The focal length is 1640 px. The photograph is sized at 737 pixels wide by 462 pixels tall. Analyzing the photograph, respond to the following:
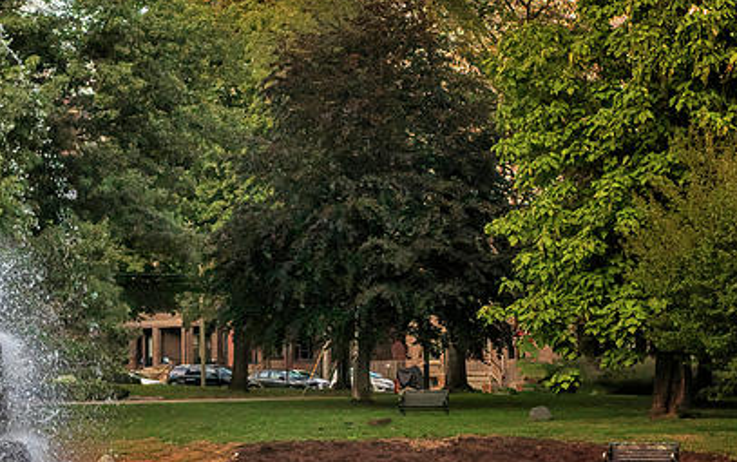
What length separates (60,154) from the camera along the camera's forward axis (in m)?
40.7

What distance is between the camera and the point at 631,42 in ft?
134

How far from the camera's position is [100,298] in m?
40.0

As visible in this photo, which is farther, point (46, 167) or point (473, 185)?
point (473, 185)

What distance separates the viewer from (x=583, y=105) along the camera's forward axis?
43.3 metres

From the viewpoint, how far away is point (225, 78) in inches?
2027

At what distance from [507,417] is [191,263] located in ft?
33.5

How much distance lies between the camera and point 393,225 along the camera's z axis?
45211 mm

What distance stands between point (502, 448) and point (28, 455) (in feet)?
54.9

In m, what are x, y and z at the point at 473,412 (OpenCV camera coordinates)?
(2.80, 4.86, 44.62)

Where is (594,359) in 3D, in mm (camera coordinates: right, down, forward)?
(7788, 4437, 57775)

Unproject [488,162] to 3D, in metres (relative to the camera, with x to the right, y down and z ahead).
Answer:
(3.43, -1.99, 47.87)

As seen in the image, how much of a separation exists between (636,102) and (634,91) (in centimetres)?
78

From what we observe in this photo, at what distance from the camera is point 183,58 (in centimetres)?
4480

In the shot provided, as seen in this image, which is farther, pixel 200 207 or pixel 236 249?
pixel 200 207

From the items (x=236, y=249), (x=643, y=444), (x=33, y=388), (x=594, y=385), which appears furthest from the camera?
(x=594, y=385)

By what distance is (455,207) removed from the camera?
45809 millimetres

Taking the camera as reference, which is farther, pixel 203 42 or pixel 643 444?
pixel 203 42

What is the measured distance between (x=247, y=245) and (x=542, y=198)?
945cm

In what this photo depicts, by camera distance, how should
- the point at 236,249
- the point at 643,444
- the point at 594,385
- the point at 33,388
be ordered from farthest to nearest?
the point at 594,385, the point at 236,249, the point at 33,388, the point at 643,444

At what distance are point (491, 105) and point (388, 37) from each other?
412 centimetres

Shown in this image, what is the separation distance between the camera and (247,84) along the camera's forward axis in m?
58.1

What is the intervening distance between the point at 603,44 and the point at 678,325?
8480 mm
